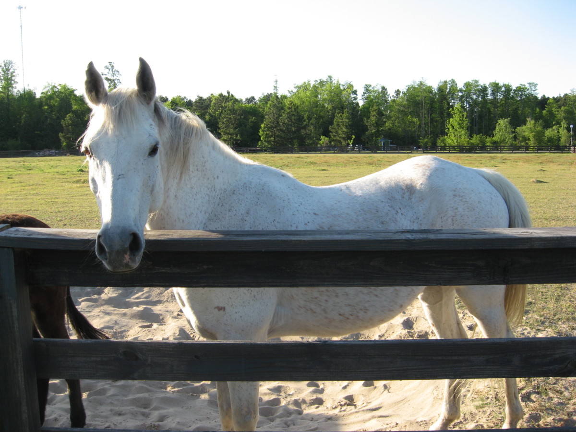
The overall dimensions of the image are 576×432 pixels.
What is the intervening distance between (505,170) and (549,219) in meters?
19.8

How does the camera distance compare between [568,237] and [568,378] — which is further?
[568,378]

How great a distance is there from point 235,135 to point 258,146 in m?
7.32

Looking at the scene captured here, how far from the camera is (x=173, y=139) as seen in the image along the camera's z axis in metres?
2.54

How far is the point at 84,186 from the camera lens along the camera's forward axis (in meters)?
18.4

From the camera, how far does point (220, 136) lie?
2010 inches

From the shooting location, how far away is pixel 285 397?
375 centimetres

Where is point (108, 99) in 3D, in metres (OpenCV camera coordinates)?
(-0.95, -0.62, 2.18)

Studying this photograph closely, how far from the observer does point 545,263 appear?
1.74 meters

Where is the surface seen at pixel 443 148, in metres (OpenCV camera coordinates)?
(21.76, -9.45, 57.75)

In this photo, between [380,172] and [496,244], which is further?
[380,172]

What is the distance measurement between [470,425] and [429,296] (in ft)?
3.44

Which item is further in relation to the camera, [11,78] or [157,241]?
[11,78]

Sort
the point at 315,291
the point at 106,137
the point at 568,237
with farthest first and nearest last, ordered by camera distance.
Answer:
the point at 315,291 > the point at 106,137 > the point at 568,237

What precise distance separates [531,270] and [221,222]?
1777 mm

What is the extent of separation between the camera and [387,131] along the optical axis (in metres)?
78.4

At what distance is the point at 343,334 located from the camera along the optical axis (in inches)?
120

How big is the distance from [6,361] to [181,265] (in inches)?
31.6

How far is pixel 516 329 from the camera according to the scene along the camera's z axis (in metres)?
4.45

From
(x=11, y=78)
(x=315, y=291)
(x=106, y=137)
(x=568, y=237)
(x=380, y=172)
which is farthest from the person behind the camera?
(x=11, y=78)

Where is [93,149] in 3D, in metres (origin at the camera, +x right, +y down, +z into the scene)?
(-0.98, -0.34, 2.08)

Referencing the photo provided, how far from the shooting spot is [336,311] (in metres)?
2.88

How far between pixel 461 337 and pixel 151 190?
289cm
